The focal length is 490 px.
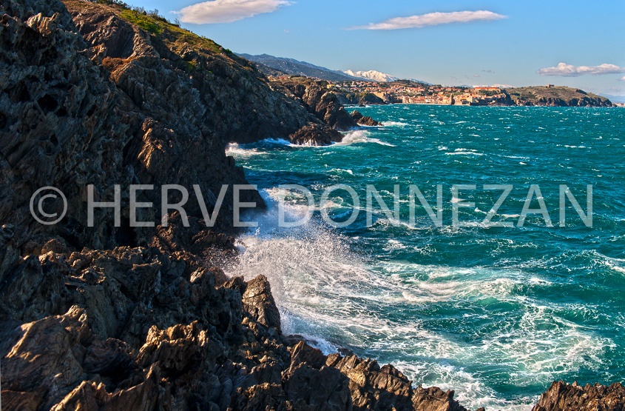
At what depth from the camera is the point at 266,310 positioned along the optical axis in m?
22.8

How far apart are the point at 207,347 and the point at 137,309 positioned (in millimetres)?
3623

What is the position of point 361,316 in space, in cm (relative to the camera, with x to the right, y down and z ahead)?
(265, 602, 2655)

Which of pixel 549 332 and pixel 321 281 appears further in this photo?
pixel 321 281

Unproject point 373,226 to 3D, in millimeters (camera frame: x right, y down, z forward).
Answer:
(5221, 1783, 42125)

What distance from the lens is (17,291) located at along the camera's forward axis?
12.6 m

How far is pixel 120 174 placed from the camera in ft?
93.1

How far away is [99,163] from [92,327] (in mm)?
14394

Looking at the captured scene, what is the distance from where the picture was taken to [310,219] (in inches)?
1697

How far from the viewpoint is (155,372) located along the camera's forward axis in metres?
10.9

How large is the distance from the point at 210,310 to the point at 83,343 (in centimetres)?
776

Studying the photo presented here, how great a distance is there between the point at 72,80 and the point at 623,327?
31.2 meters

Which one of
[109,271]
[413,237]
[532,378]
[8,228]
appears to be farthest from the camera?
[413,237]

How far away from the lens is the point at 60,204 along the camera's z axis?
22000 millimetres

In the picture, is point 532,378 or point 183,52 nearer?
point 532,378

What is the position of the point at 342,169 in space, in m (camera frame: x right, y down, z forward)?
(4.12, -4.83, 66.56)

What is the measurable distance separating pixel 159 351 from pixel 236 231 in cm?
2533

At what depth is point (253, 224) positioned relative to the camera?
39938mm

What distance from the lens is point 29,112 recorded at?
20.5 m

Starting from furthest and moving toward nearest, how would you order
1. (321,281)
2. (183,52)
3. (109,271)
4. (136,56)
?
1. (183,52)
2. (136,56)
3. (321,281)
4. (109,271)

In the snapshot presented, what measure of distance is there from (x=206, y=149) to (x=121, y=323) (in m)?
27.2

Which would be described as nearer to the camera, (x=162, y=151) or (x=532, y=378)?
(x=532, y=378)

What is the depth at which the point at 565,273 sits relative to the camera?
33.2 meters
